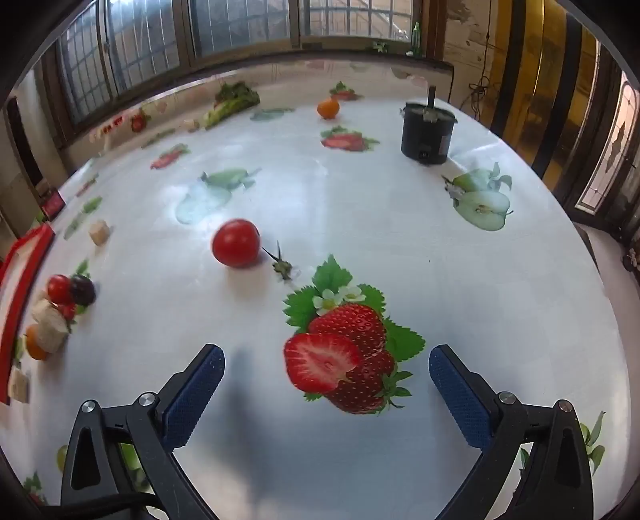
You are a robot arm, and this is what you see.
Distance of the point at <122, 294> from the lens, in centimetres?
15.1 cm.
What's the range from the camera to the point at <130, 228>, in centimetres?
20.1 cm.
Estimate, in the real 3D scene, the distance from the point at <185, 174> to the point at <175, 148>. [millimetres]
138 mm.
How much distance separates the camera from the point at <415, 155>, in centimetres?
24.4 cm.
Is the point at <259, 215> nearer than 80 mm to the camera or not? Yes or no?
No.
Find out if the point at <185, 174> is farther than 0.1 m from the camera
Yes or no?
Yes.
